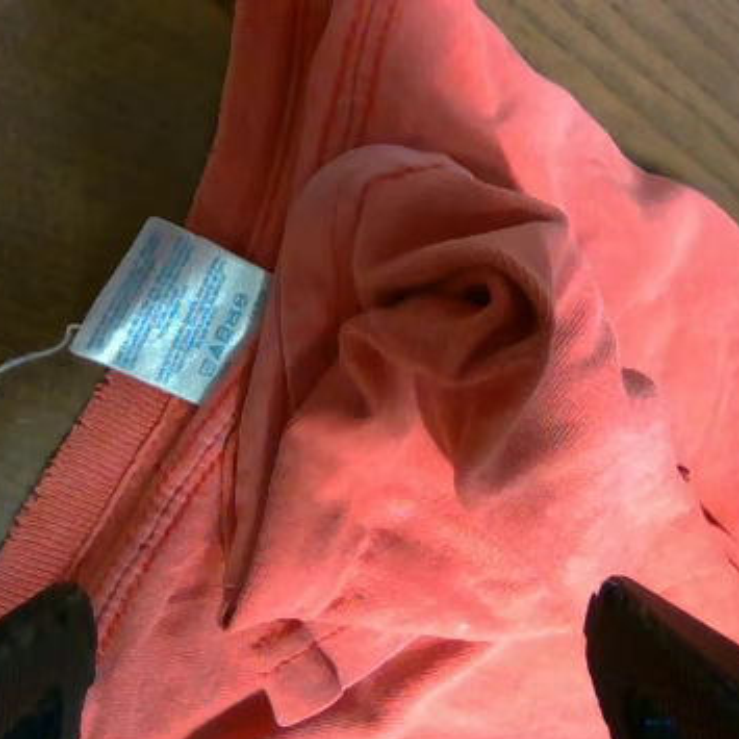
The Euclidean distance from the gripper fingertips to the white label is 72mm.
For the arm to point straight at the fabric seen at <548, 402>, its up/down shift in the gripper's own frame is 10mm up.
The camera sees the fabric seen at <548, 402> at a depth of 131mm.
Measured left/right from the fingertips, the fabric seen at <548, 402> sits 41mm to the right.
